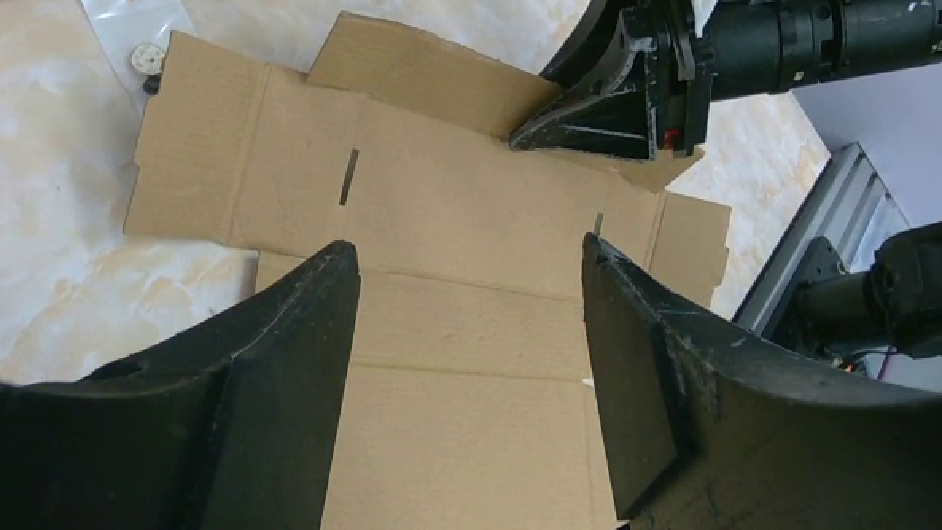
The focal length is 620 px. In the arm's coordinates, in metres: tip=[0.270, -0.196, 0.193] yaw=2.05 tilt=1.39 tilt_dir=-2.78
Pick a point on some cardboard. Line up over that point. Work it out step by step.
Cardboard: at (471, 448)
Spot straight below the gripper: (259, 368)
Gap right in the image ≈ 0.120 m
Gap up in the image ≈ -0.027 m
Image right, in the arm's axes = (cos(yaw), sin(yaw)) = (cos(2.05), sin(2.05)) = (-0.461, 0.887)
Image up, in the arm's axes = (-sin(yaw), cos(yaw)) = (-0.887, -0.461)
Move = gap right × image right + gap up × image up = 0.120 × (-0.461, 0.887) + (-0.027) × (-0.887, -0.461) = (-0.031, 0.119) m
Goal = tip + move = (0.270, -0.196) + (-0.031, 0.119) = (0.239, -0.077) m
Distance to move = √((-0.031)² + 0.119²) = 0.123 m
Already lined up (within 0.02 m)? 0.123 ≥ 0.02, so no
